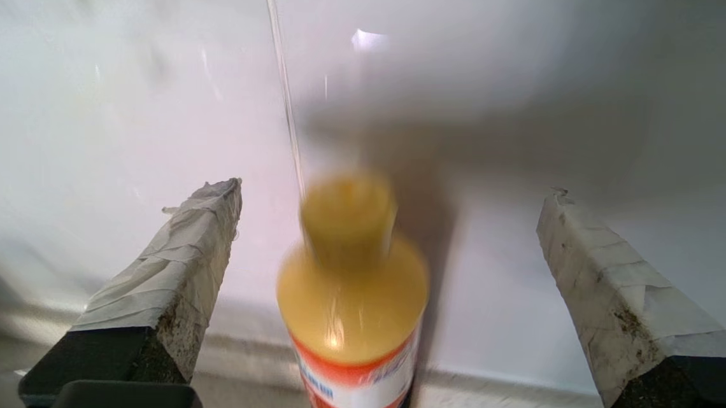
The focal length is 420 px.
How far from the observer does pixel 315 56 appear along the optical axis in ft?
0.576

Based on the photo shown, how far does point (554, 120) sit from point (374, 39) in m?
0.082

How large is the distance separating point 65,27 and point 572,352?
33.4 centimetres

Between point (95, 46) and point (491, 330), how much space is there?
26.6 centimetres

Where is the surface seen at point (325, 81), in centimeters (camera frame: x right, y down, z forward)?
(-1.6, -5.4, 18.3)

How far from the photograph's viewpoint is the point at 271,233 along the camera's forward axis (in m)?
0.238

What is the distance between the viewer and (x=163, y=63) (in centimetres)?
18.7

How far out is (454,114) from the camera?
183 mm

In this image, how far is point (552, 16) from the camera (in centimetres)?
15.1

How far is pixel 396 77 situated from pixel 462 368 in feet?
0.690

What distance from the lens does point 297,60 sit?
0.585 ft

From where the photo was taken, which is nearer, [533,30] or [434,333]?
[533,30]

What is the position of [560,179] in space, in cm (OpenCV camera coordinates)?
(9.2, -1.1, 19.6)

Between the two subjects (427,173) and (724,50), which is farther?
(427,173)

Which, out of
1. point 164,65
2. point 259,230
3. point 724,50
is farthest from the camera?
point 259,230

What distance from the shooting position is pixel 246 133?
206 millimetres

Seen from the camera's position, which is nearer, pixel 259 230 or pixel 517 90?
pixel 517 90

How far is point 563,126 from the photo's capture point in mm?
178

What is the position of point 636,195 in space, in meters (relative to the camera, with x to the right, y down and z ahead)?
(0.127, -0.004, 0.194)

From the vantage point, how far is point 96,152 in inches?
8.83

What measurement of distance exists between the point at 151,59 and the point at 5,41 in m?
0.074

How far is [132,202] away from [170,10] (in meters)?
0.121

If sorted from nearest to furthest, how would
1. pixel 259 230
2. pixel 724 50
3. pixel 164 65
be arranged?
pixel 724 50, pixel 164 65, pixel 259 230
